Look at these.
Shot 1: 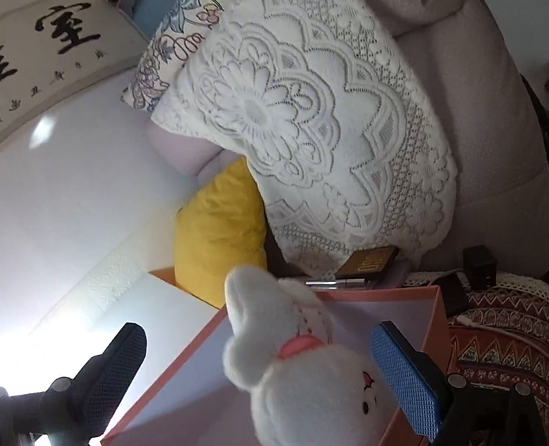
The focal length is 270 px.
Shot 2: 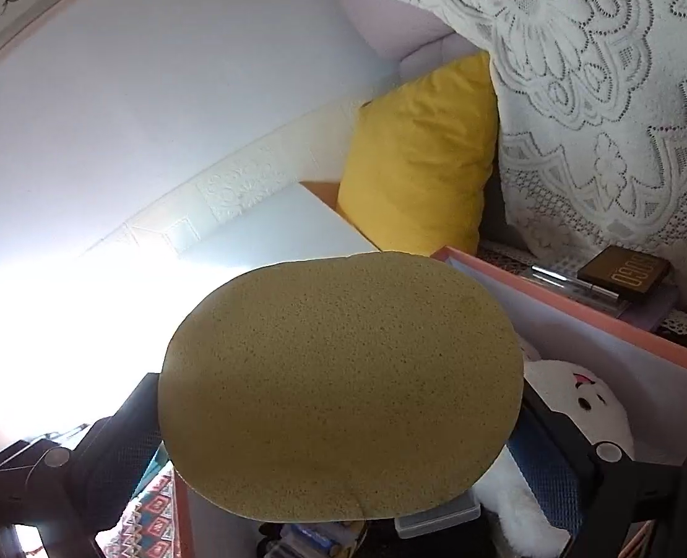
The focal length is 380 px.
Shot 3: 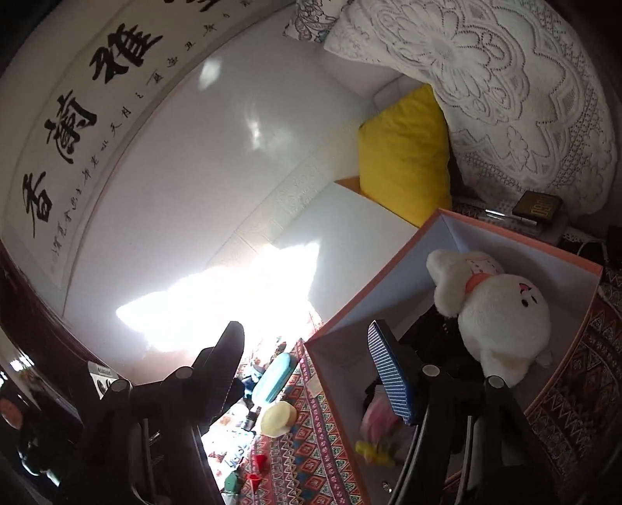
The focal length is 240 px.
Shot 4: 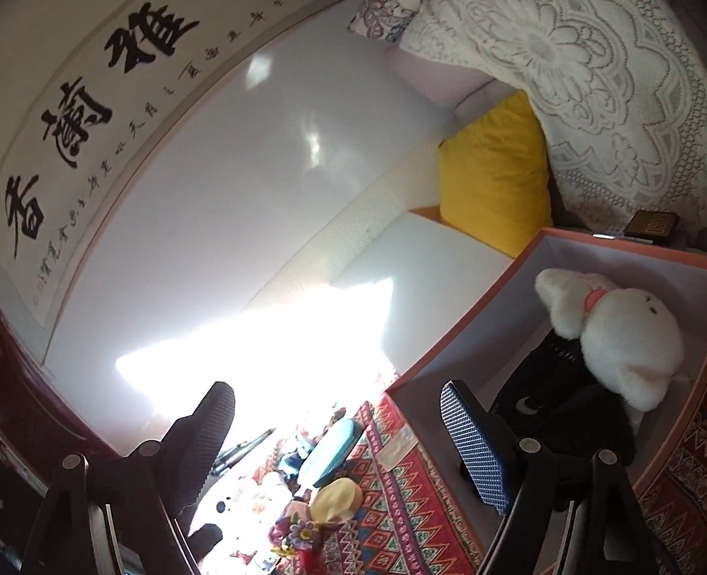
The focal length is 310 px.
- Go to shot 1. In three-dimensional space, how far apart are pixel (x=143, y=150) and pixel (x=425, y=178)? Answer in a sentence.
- That's roughly 840 millimetres.
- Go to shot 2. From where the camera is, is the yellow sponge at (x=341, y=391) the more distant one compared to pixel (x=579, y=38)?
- No
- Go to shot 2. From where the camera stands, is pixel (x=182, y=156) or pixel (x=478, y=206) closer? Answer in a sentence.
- The closer one is pixel (x=478, y=206).
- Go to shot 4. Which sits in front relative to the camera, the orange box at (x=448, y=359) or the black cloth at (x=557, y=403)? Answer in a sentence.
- That would be the black cloth.
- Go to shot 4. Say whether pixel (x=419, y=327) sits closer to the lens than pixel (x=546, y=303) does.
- No
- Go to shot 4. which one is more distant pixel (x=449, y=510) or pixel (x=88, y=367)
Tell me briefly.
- Pixel (x=88, y=367), by depth.
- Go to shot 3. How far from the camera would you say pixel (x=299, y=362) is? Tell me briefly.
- Somewhere near 580 millimetres.
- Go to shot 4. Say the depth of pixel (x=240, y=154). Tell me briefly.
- Approximately 731 millimetres.
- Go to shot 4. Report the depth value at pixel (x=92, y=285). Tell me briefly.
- About 702 millimetres.
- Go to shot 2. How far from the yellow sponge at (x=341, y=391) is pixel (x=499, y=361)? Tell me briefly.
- 38 millimetres or so.
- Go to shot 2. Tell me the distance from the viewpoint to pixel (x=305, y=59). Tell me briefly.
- Looks like 713 millimetres.
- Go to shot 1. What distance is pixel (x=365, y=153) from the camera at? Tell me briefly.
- Looks like 370 millimetres.
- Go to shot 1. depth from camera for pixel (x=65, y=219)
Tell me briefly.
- Depth: 643 millimetres.
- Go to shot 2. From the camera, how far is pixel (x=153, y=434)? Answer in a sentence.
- That's 87 millimetres.
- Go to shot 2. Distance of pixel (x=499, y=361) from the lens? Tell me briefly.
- 85 millimetres or so.
